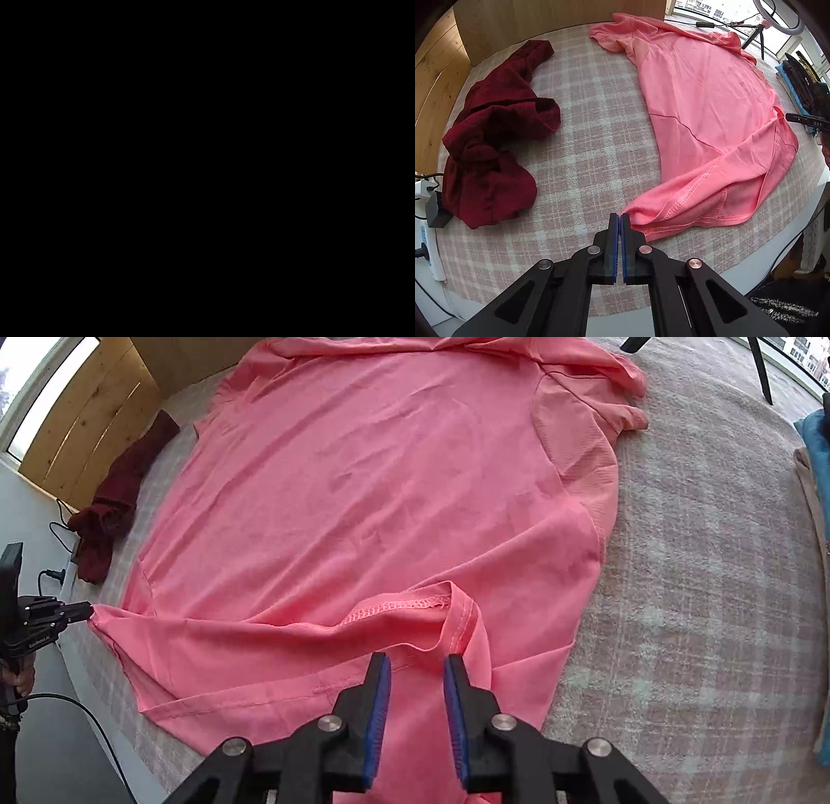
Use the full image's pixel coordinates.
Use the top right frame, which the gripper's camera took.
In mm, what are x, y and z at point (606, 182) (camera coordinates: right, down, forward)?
(-16, 9, 176)

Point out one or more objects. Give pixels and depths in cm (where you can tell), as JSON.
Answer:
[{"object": "pink shirt", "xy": [700, 91], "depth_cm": 21.7}, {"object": "crumpled dark red garment", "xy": [493, 135], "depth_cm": 13.9}, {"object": "checked tablecloth", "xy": [584, 135], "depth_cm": 18.8}, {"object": "power strip", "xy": [425, 233]}]

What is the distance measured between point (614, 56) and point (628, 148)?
0.184 m

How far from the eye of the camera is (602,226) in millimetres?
166

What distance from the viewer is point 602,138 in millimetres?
188

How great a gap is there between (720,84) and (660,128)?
0.188 meters

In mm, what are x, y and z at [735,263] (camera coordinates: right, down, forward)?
(165, 127, 157)

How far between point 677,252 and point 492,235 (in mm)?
238

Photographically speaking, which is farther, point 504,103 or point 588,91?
point 588,91

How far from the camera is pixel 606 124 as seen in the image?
0.631 feet

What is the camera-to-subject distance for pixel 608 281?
6.8cm

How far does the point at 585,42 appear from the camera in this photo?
239mm

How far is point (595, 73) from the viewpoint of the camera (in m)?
0.214

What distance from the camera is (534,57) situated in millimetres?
184

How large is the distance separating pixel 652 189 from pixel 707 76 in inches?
9.79

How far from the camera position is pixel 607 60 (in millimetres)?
225
